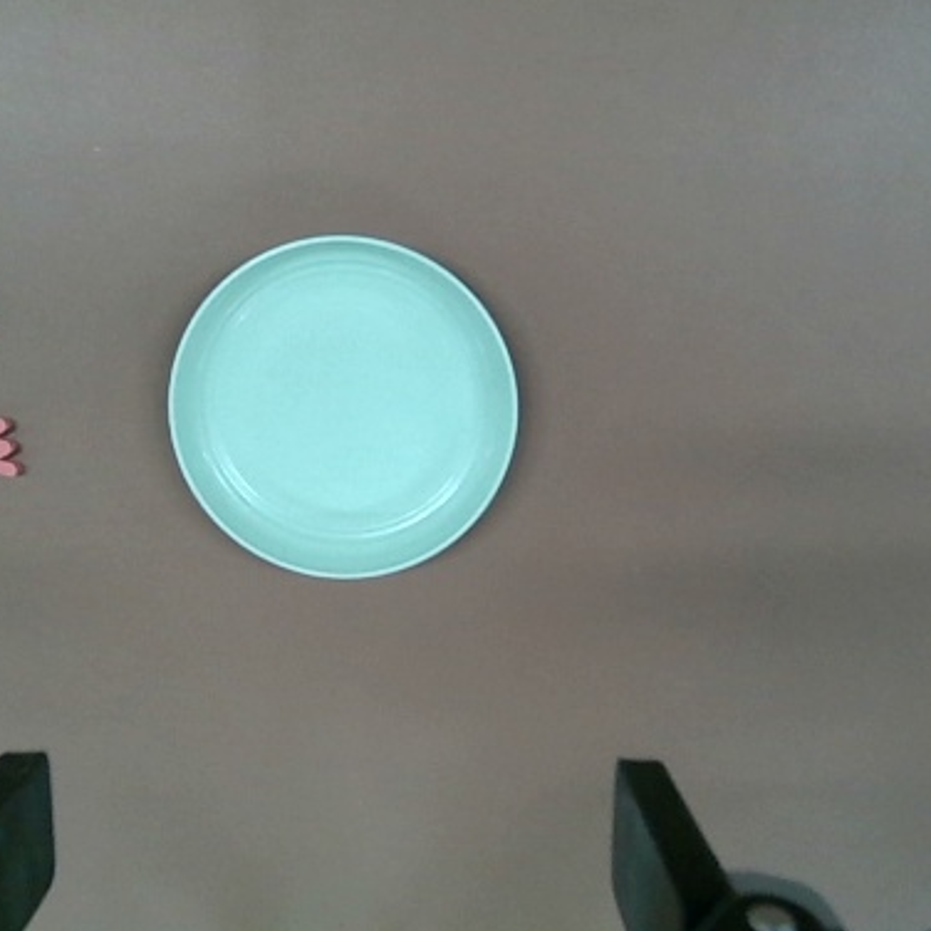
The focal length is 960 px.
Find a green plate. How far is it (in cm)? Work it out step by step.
Pixel: (342, 404)
Opposite edges: (169, 407), (518, 407)
Apparent size = 518 - 169 = 349 px
True size ≈ 19.9 cm
Depth = focal length × true size / apparent size = 960 × 19.9 / 349 = 54.7 cm
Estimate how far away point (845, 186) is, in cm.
53.3
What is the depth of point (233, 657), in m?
0.605
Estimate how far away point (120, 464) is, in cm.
58.0
